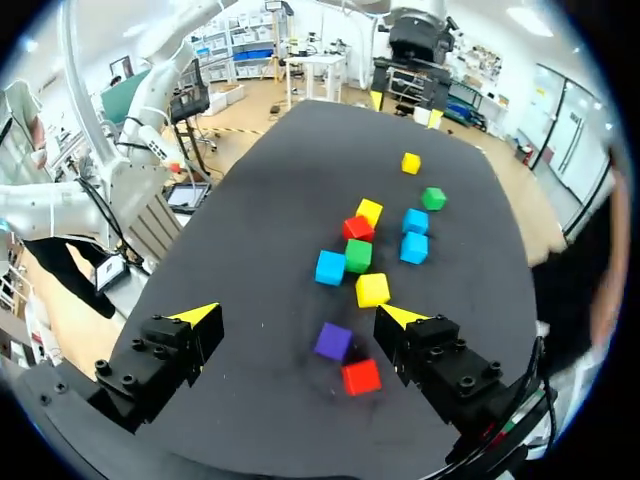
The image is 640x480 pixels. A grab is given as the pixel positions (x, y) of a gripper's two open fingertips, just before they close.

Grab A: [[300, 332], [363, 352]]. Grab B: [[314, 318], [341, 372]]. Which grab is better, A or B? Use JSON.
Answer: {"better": "A", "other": "blocked"}

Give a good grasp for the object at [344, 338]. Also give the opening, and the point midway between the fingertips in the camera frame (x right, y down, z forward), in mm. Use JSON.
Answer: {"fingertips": [[309, 335], [353, 351]], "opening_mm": 53, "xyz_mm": [28, 122, 207]}

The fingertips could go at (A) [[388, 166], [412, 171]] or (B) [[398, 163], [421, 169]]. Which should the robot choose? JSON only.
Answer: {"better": "B", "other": "finger_hits_object"}

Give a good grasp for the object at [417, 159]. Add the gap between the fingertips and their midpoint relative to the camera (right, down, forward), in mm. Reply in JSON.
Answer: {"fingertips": [[398, 162], [421, 170]], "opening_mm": 54, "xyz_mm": [222, -142, 400]}

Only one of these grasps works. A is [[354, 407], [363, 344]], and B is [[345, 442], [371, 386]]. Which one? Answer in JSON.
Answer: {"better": "A", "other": "finger_hits_object"}

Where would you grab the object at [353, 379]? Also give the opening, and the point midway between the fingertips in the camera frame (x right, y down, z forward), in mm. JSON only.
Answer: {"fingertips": [[333, 381], [381, 371]], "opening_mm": 54, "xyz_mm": [56, 155, 184]}

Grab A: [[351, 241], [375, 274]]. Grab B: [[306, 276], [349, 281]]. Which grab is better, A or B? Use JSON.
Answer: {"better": "B", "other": "slips"}

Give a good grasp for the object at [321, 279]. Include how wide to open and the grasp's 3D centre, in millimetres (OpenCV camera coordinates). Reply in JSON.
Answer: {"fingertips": [[311, 266], [372, 266]], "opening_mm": 80, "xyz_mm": [46, 44, 264]}

